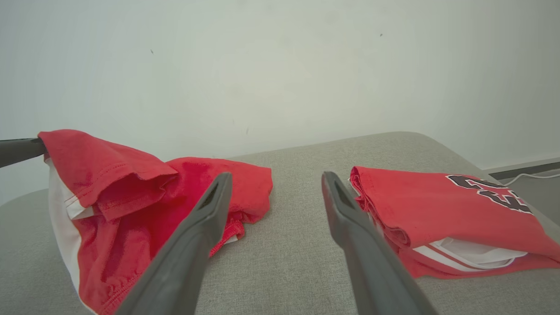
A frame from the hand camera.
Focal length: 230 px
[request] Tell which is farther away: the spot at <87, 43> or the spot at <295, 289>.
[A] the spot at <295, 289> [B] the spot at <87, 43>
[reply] [B]
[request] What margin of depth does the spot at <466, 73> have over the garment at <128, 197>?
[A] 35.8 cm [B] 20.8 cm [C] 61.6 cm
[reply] [A]
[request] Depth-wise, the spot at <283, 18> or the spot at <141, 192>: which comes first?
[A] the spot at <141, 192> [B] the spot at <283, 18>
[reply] [A]
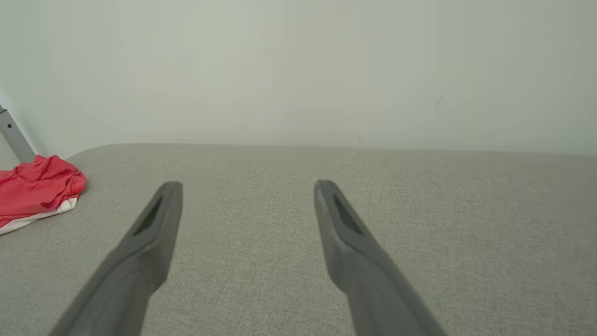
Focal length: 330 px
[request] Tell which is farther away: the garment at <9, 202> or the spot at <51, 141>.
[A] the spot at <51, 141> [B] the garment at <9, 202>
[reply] [A]
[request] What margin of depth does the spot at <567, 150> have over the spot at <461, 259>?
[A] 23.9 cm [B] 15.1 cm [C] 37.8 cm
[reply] [A]
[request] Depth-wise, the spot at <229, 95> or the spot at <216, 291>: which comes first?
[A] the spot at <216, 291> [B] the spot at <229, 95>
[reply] [A]
